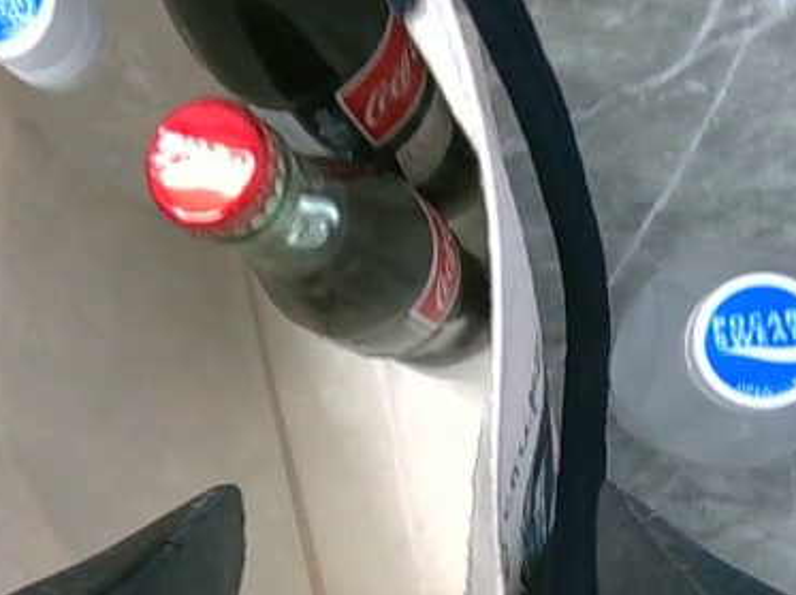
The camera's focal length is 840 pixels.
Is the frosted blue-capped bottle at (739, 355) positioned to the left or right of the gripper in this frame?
Right
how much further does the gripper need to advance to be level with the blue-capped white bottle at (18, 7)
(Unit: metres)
0.134 m
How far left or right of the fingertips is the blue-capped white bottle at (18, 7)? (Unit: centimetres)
10.6 cm left
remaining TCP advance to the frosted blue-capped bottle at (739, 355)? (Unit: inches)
1.7 in
